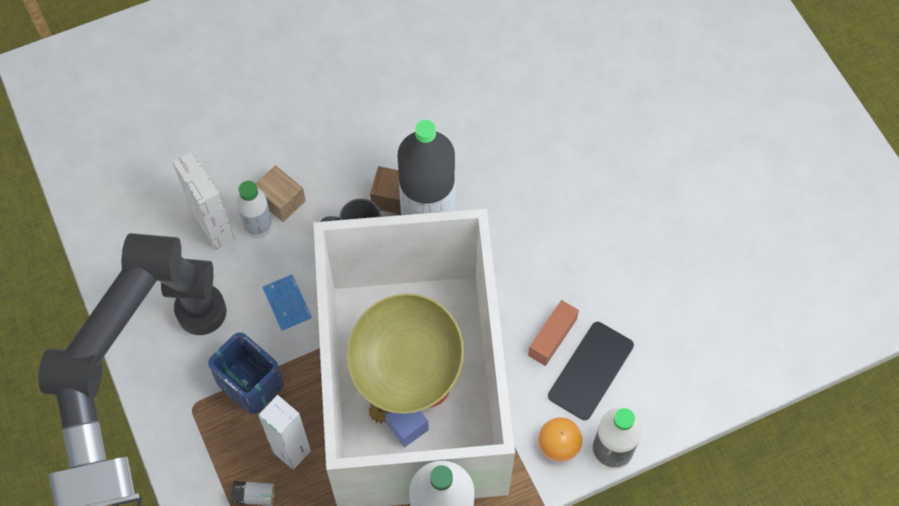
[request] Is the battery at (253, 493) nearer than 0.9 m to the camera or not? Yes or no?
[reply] No.
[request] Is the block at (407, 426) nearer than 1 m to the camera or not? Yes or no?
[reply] No.
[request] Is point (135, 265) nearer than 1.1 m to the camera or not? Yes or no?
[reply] No.
